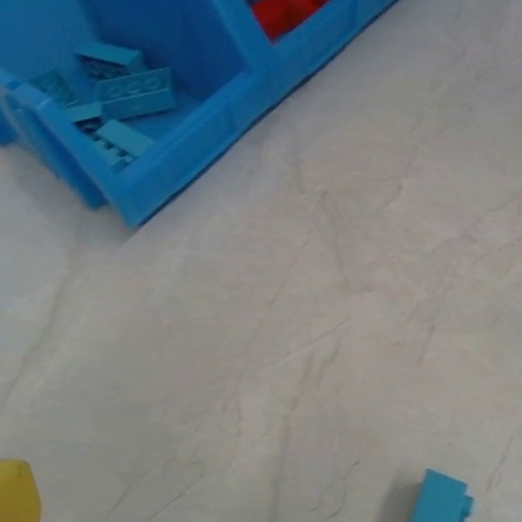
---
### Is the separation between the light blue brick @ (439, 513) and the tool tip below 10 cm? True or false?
false

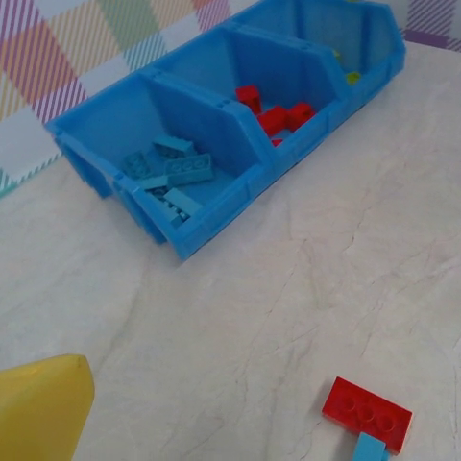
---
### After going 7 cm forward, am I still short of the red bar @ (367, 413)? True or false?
true

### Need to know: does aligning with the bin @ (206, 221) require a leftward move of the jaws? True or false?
true

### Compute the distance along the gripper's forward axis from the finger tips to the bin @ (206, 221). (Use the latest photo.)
30.4 cm from the fingertips.

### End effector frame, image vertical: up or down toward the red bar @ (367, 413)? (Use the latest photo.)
I'd say down.

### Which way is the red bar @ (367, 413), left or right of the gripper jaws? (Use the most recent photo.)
Right, no doubt.

